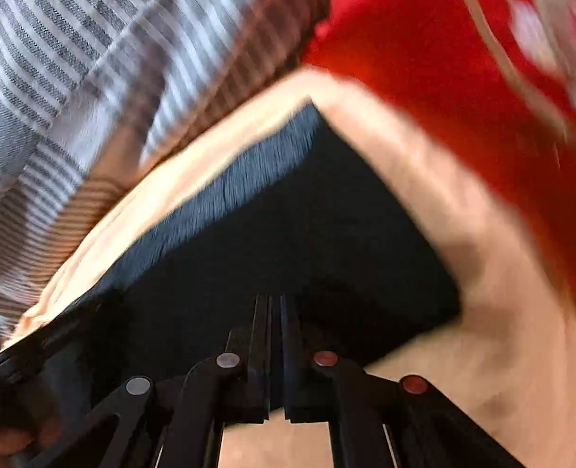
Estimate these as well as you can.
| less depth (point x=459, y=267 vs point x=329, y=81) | Point x=459, y=267 |
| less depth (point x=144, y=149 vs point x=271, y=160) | Point x=271, y=160 |
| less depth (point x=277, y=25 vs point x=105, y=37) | Point x=105, y=37 |
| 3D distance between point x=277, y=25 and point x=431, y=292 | 20.3cm |
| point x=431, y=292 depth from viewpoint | 12.7cm |
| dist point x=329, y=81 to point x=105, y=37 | 16.8cm |
